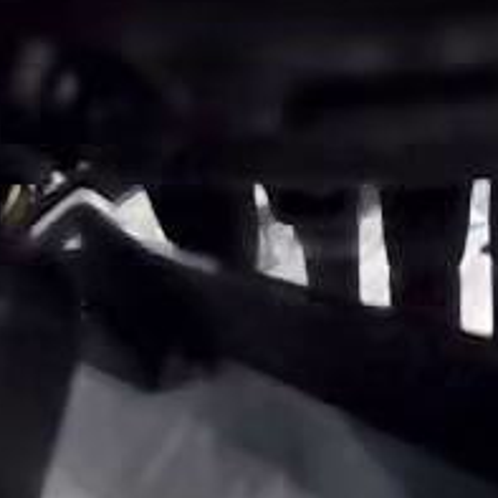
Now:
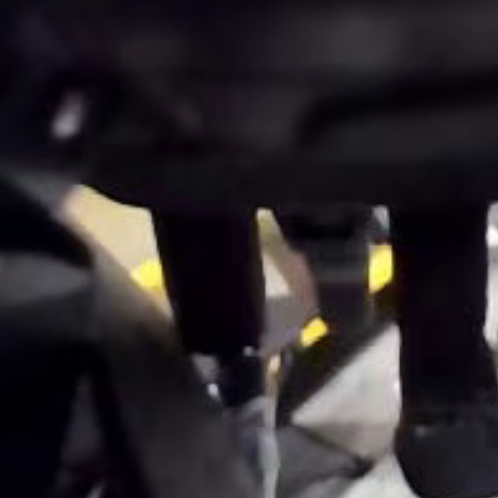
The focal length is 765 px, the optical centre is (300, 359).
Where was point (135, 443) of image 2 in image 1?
moved
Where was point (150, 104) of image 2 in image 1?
on the gripper
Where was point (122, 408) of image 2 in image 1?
moved
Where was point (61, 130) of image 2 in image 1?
on the gripper
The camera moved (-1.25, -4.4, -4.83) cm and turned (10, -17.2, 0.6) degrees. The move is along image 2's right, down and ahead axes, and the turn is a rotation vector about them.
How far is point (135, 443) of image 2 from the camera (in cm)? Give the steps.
Match in image 1: it moved, so can't triangulate
Estimated depth ≈ 7.1 cm
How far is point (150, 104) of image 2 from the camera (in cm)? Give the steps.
Match in image 1: it moves with the camera, so can't triangulate
Estimated depth ≈ 5.9 cm
